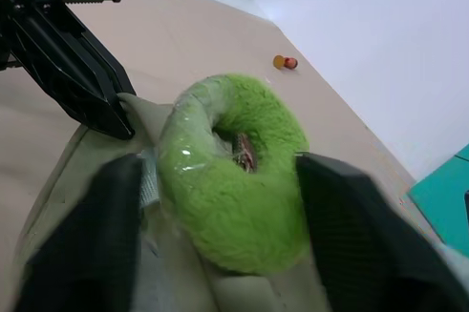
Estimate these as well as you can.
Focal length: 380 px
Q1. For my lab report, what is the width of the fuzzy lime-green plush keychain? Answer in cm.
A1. roughly 3.8 centimeters

